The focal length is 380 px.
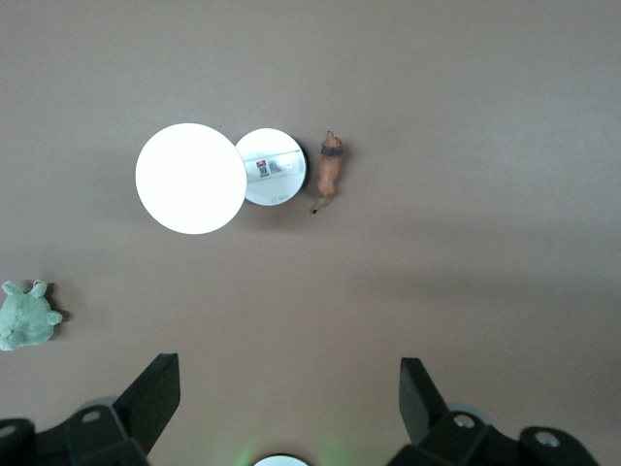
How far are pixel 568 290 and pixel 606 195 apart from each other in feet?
0.54

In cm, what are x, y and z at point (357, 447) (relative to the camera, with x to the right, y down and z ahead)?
(8.3, 39.4, 70.2)

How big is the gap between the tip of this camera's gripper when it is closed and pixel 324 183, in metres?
0.43

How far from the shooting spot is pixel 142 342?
0.69 meters

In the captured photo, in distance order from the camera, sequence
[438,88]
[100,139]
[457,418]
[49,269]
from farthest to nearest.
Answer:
[49,269], [100,139], [438,88], [457,418]

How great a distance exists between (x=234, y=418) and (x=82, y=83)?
0.64m

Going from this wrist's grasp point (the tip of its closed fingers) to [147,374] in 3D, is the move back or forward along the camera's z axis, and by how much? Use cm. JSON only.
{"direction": "back", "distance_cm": 3.3}

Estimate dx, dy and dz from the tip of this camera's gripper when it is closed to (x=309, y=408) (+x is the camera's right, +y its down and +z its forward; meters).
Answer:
(0.002, 0.254, 0.528)

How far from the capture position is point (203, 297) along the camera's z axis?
66.3cm

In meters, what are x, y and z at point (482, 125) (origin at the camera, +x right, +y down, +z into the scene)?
(0.266, -0.175, 0.587)

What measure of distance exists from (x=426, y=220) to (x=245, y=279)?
322mm

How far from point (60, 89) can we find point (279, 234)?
0.43 m

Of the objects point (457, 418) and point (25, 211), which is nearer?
point (457, 418)

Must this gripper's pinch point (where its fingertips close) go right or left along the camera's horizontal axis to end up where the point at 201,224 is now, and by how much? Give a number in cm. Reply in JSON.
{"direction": "left", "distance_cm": 11.2}

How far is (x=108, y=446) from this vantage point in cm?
9.2

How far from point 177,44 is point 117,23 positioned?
9.8cm

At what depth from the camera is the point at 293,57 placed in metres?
0.58

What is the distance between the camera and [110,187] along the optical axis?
63.3 cm

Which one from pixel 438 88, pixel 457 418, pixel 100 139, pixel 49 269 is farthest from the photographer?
pixel 49 269

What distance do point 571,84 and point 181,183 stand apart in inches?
23.12

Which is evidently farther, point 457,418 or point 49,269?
point 49,269

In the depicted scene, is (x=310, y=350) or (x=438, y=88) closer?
(x=438, y=88)

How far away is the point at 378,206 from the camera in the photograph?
24.34 inches

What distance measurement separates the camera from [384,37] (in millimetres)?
570

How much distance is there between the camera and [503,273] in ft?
2.06

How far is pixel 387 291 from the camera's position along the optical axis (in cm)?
64.4

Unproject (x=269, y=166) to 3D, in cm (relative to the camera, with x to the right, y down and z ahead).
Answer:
(-7.0, -11.1, 59.1)
